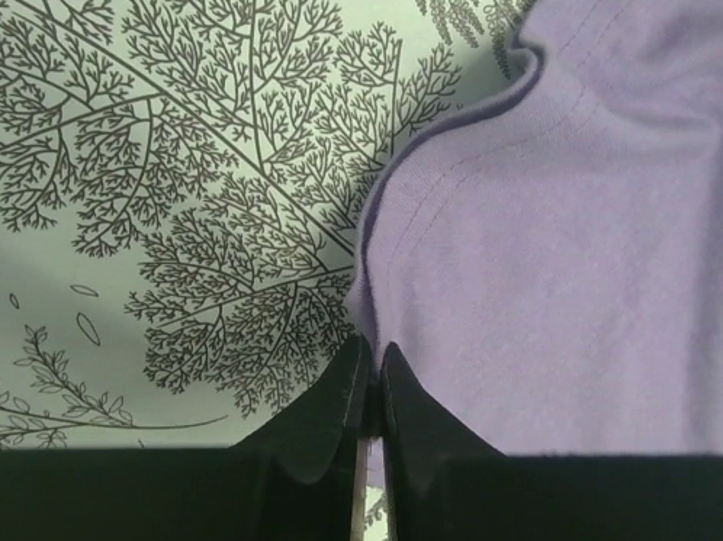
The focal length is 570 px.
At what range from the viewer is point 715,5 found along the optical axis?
0.491 ft

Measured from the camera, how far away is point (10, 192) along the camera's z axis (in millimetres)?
119

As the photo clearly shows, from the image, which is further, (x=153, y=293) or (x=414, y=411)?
(x=153, y=293)

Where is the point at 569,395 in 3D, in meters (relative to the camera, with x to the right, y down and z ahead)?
(0.070, 0.042, 0.189)

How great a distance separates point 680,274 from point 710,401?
61mm

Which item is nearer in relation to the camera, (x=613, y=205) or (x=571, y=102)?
(x=571, y=102)

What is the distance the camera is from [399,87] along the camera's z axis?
0.136 m

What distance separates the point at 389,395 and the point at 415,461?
31 millimetres

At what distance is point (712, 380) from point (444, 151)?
14.4 centimetres

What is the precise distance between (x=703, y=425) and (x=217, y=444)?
0.599ft

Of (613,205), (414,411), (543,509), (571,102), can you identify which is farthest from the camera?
(613,205)

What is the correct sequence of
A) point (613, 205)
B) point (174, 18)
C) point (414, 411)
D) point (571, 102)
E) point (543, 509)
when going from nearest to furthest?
point (543, 509), point (414, 411), point (174, 18), point (571, 102), point (613, 205)

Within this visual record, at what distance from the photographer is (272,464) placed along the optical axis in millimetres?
36

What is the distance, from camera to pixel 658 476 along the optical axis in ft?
0.104

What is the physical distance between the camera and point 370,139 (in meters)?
0.138

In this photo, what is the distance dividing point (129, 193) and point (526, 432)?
0.469ft

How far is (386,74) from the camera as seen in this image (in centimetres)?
13.4

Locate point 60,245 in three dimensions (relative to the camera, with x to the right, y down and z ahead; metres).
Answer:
(-0.066, -0.005, 0.125)

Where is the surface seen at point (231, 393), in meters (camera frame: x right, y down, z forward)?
(-0.034, 0.032, 0.150)

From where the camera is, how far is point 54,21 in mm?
112

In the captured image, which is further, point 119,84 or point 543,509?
point 119,84

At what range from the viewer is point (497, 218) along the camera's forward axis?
0.157 m

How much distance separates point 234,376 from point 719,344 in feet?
0.551
